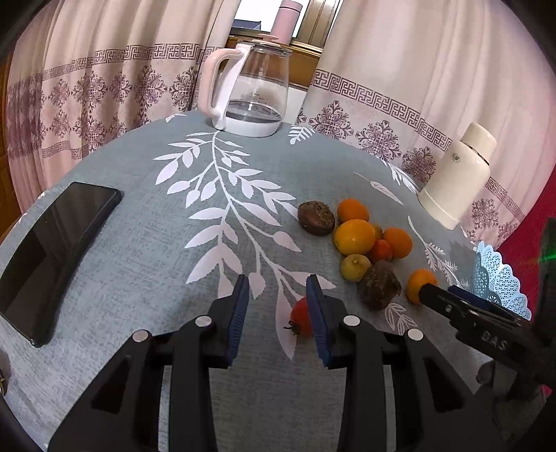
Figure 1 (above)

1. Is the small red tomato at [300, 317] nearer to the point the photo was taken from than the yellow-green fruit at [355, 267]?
Yep.
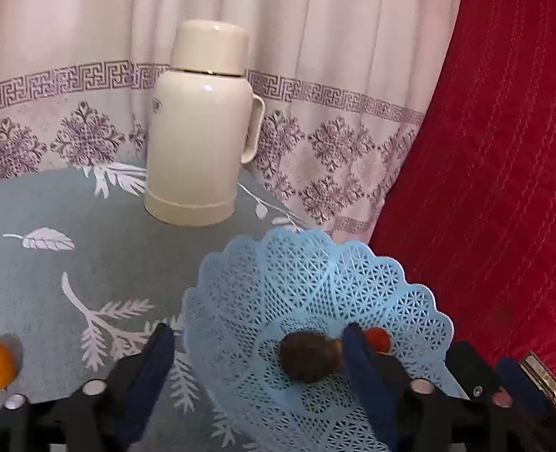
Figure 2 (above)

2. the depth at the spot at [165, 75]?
29.0cm.
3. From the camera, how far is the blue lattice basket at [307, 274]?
28.5cm.
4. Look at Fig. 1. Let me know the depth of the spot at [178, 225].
17.4cm.
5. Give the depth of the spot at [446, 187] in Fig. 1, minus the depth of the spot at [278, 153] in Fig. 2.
-26.8cm.
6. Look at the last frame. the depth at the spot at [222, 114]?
31.1cm.
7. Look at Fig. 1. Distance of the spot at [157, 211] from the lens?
17.6cm.
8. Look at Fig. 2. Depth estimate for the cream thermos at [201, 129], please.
30.9cm.
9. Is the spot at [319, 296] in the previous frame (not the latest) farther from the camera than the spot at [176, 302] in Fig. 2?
Nope.
